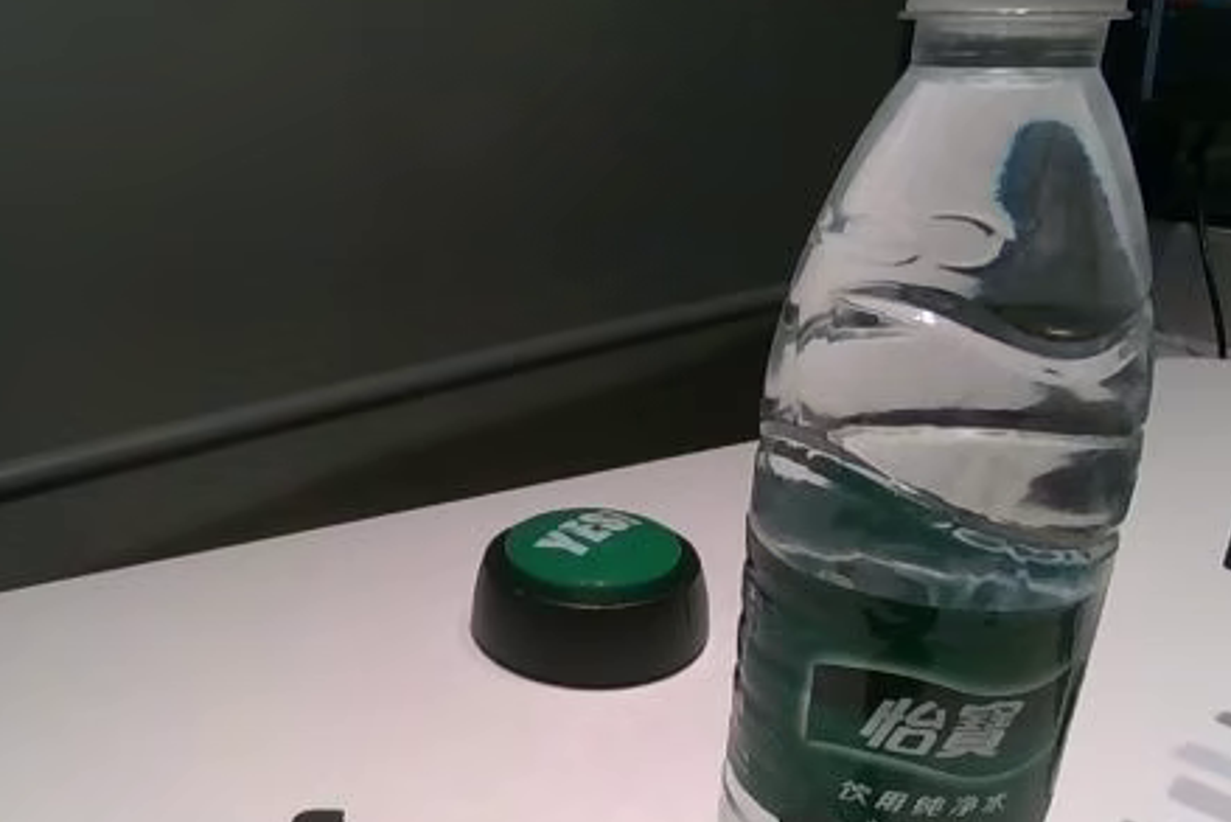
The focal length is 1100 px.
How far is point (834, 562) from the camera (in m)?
0.192
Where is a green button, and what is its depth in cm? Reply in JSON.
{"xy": [590, 554], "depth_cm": 38.8}
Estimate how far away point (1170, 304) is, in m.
0.856
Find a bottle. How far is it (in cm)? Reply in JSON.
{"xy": [957, 366], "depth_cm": 17.4}
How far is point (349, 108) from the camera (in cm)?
85.8
